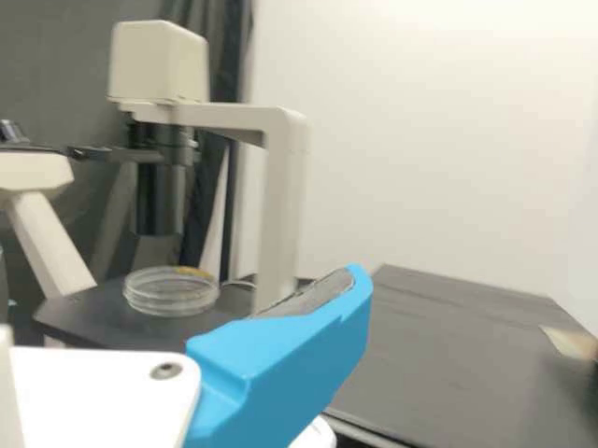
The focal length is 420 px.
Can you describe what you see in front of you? An inverted microscope with a pale body stands on a dark surface, with clear round dishes on its stage. My blue gripper finger reaches in from the bottom, next to a white part. Behind are a dark curtain on the left and a plain white wall, with a dark tabletop on the right.
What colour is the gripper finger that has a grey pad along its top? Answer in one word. Blue
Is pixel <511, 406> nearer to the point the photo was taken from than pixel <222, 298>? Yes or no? yes
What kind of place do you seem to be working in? It looks like a laboratory, with a microscope and dark work surfaces.
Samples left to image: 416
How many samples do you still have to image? 416 samples
